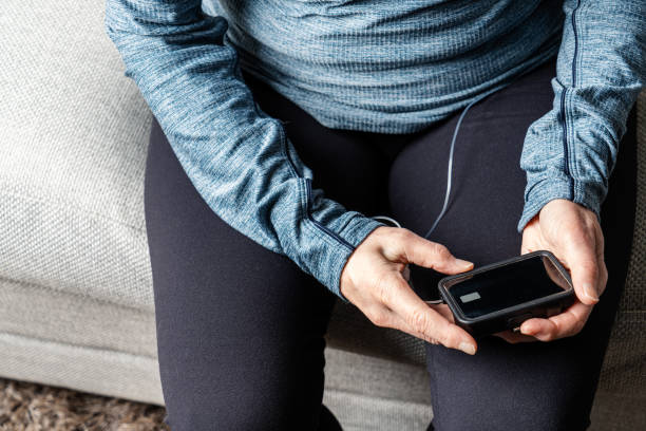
Looking through the camera, the ribbed cuff near column 559, row 192 is about 31.3 inches away.
Looking through the camera, the surface at column 348, row 246 is about 30.9 inches away.
Looking through the camera, the surface at column 304, row 241 is about 31.3 inches away.
Looking through the camera, the surface at column 301, row 55 is about 35.1 inches away.
Looking through the camera, the surface at column 565, row 130 is about 32.9 inches away.
